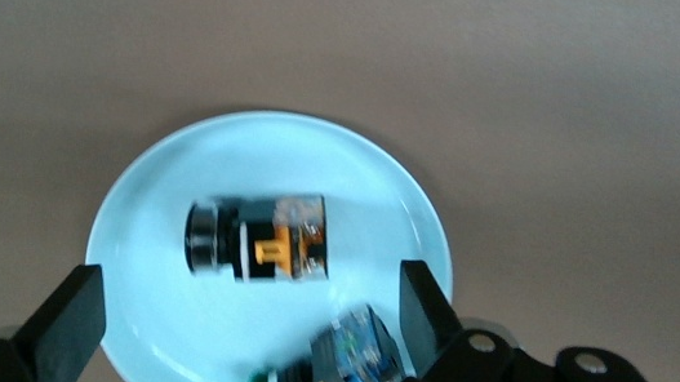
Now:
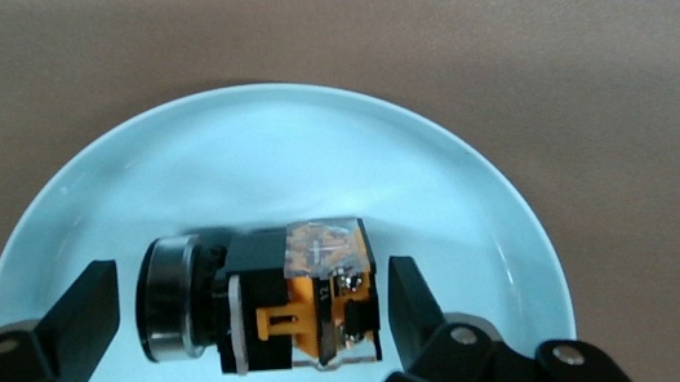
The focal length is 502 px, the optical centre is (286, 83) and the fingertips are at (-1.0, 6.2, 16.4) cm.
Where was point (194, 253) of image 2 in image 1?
[219, 212]
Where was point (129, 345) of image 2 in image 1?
[180, 262]
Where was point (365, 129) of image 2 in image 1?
[328, 140]
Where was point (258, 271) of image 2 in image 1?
[258, 223]
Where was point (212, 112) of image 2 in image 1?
[231, 127]
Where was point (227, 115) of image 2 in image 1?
[241, 129]
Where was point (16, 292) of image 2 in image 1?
[108, 228]
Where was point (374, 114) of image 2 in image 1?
[333, 131]
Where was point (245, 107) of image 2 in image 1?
[252, 125]
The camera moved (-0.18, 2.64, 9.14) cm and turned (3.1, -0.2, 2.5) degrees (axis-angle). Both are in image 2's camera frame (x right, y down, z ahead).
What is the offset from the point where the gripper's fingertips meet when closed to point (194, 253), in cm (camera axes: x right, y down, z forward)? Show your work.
Match in image 1: (219, 212)
Lens distortion: small
Corrected for the turn = (219, 212) rotated by (-3.1, 0.2, -2.5) degrees = (226, 244)
Shift in x = 226 - 194 = 32 px
Pixels from centre = 226 - 286 = -60 px
Depth = (focal length * move right - pixels from centre * move ahead) / shift = (502 * (-0.18) - (-60) * 9.14) / 32 = (-90.36 - (-548.4)) / 32 = 458.04 / 32 = 14.3 cm
Right of the camera = (x - centre x) * depth / focal length = (194 - 286) * 14.3 / 502 = -2.6 cm
Down from the camera = (y - centre y) * depth / focal length = (253 - 83) * 14.3 / 502 = 4.8 cm
From the fingertips = (right, down, depth) - fingertips = (-2.6, 4.8, 14.3) - (-1.0, 6.2, 16.4) = (-1.6, -1.4, -2.1) cm
Between the fingers? maybe
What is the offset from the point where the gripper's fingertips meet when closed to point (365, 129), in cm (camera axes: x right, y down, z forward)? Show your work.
Match in image 1: (328, 140)
Lens distortion: small
Corrected for the turn = (328, 140) rotated by (-3.1, 0.2, -2.5) degrees = (333, 166)
Shift in y = 166 - 129 = 37 px
Pixels from centre = 166 - 83 = 83 px
Depth = (focal length * move down - pixels from centre * move ahead) / shift = (502 * 2.64 - 83 * 9.14) / 37 = (1325.28 - 758.62) / 37 = 566.66 / 37 = 15.3 cm
Right of the camera = (x - centre x) * depth / focal length = (365 - 286) * 15.3 / 502 = 2.4 cm
Down from the camera = (y - centre y) * depth / focal length = (129 - 83) * 15.3 / 502 = 1.4 cm
From the fingertips = (right, down, depth) - fingertips = (2.4, 1.4, 15.3) - (-1.0, 6.2, 16.4) = (3.4, -4.8, -1.1) cm
Between the fingers? no
